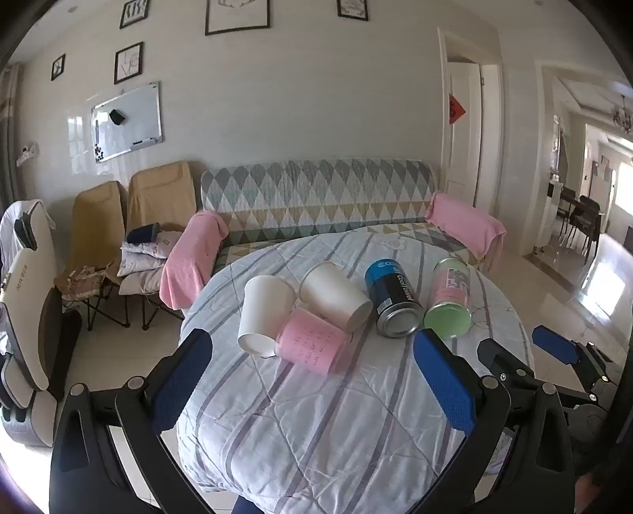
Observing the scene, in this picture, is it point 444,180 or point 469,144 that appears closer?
point 444,180

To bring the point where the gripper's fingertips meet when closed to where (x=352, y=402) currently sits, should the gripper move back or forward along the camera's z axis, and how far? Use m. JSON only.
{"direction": "forward", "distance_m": 0.086}

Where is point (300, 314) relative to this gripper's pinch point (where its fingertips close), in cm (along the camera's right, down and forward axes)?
(-1.0, 2.4, 12.8)

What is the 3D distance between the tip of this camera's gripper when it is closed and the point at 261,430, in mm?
150

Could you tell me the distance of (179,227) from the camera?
1.33 metres

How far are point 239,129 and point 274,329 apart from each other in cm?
139.5

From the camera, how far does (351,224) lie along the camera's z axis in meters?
1.46

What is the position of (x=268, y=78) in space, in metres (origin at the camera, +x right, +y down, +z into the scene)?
(-0.255, -1.100, 1.159)

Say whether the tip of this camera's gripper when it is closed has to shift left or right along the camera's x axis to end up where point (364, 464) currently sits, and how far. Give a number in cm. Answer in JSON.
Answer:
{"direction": "right", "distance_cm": 4.8}

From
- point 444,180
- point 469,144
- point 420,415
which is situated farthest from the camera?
point 469,144

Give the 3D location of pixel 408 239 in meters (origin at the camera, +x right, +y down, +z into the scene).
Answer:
(0.232, -0.048, 0.539)

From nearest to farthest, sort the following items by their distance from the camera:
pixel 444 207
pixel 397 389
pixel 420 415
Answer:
pixel 420 415
pixel 397 389
pixel 444 207

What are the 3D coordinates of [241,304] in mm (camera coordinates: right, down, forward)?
(-105, 69, 362)

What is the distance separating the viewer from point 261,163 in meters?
1.37

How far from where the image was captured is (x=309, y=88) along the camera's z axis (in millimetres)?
1241

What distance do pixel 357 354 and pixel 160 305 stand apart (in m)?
1.40

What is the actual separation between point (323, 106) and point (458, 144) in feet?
5.85

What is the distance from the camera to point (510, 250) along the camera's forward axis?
1912 mm

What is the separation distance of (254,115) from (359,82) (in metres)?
0.72

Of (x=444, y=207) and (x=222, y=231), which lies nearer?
(x=222, y=231)

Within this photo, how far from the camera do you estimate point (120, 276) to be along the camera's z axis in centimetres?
101.0

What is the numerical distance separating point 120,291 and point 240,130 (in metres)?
1.14

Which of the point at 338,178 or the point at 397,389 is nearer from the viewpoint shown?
the point at 397,389

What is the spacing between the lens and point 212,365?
0.26m

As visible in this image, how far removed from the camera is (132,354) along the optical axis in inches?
41.18

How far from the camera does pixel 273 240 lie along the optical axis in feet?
4.54

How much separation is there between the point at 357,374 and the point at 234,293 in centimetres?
23.6
